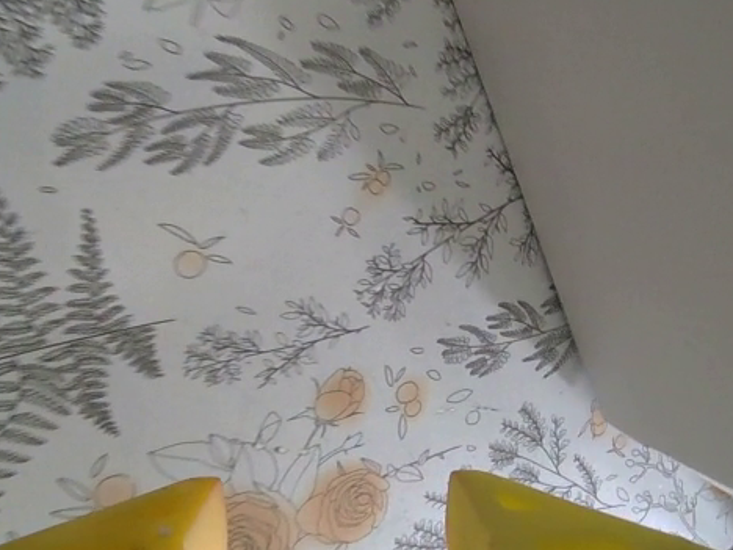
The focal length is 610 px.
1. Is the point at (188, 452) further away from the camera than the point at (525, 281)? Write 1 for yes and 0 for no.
0
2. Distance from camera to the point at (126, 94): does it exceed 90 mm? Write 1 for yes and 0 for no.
1
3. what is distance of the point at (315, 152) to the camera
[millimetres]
183 mm
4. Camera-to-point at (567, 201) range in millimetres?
203 mm
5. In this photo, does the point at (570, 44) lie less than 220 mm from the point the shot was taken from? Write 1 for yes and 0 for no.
1
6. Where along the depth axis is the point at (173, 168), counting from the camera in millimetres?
162 mm
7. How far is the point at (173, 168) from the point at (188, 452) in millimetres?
81 mm
